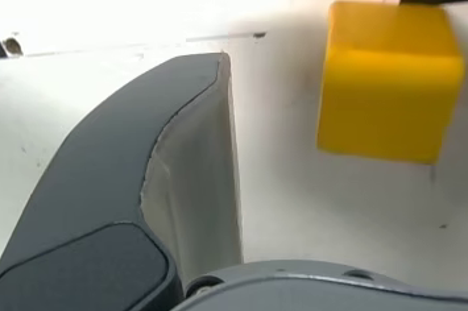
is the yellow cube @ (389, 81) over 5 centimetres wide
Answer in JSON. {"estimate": false}
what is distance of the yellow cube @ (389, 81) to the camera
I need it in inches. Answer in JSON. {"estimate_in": 6}
